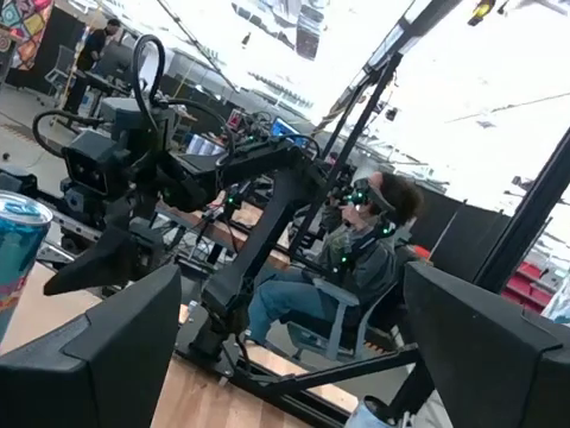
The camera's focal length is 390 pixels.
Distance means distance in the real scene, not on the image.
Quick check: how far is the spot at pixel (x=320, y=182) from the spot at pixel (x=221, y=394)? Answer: Around 40.1 centimetres, point to point.
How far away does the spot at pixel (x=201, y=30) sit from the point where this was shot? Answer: The spot at pixel (x=201, y=30) sits about 511.7 centimetres away.
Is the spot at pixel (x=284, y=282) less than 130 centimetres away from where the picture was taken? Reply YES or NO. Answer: NO
